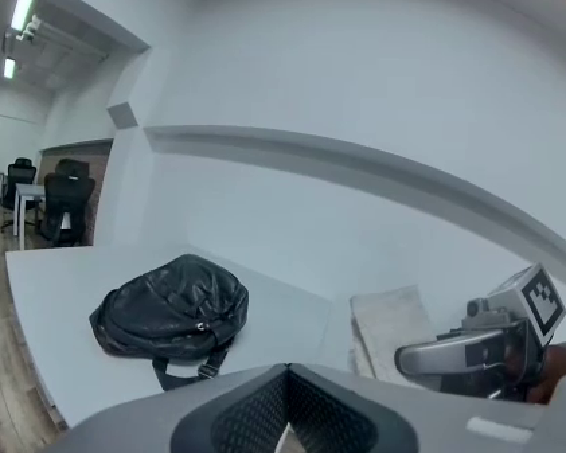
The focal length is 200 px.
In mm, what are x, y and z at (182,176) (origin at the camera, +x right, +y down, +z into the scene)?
(-705, -369, 1379)

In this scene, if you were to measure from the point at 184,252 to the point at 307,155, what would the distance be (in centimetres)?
84.6

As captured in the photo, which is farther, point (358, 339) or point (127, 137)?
point (127, 137)

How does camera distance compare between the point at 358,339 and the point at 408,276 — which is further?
the point at 408,276

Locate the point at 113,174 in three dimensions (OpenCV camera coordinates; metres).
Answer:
(-1.368, -0.486, 1.413)

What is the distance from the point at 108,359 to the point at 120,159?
1.702 meters

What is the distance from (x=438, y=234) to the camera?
2.782ft

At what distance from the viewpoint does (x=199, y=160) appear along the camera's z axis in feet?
4.382

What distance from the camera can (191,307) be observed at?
16.46 inches

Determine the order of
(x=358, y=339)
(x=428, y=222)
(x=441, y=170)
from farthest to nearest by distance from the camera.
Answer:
1. (x=428, y=222)
2. (x=441, y=170)
3. (x=358, y=339)

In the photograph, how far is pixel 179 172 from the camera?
4.568ft

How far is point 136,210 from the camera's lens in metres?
1.471

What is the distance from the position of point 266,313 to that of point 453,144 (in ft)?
3.453

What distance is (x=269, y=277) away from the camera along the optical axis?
108.3 cm

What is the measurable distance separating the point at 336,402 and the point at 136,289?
524 millimetres

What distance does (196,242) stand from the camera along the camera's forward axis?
4.230ft

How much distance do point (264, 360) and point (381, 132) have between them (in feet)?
3.202

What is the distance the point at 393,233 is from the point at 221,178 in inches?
40.63

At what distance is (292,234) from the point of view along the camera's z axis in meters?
1.083

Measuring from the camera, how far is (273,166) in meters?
1.152

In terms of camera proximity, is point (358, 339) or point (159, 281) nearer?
point (358, 339)

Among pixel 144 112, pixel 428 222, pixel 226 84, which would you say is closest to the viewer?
pixel 428 222

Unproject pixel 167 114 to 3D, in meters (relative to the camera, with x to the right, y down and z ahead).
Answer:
(-0.795, -0.809, 1.285)
